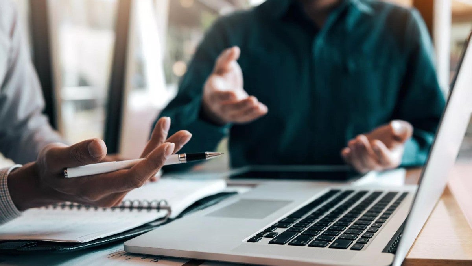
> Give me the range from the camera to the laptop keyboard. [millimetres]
688 millimetres
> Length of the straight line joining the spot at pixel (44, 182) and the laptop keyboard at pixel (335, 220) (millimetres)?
319 millimetres
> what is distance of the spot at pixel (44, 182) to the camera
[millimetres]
685 millimetres
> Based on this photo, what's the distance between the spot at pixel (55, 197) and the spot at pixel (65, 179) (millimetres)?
40 millimetres
